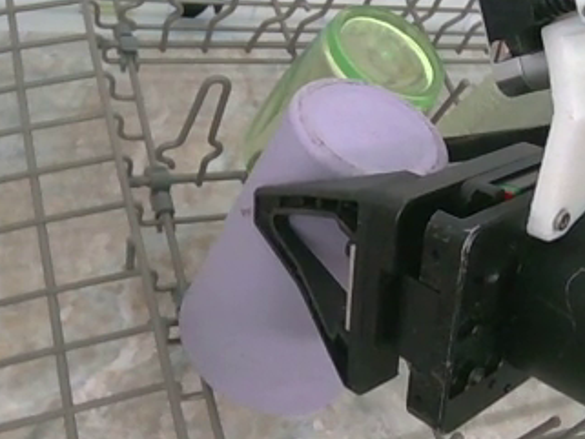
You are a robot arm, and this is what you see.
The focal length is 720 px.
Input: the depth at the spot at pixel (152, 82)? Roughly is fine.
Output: It's about 481 millimetres away.
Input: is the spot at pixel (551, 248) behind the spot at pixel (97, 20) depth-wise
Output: No.
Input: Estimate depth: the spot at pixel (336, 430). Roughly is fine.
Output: Roughly 371 millimetres from the viewpoint.
